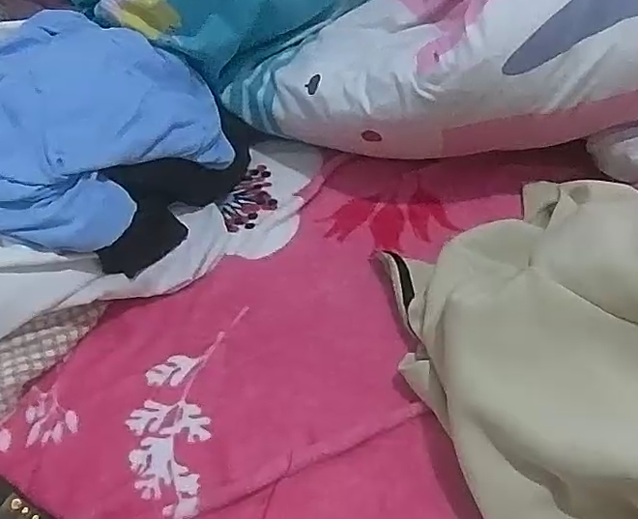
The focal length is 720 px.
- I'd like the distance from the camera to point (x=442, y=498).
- 21.6 inches
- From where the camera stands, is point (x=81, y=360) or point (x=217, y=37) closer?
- point (x=81, y=360)
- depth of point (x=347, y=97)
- 28.8 inches
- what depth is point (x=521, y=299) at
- 21.4 inches
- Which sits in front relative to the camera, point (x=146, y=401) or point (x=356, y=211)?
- point (x=146, y=401)
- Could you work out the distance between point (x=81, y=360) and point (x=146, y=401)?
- 3.4 inches
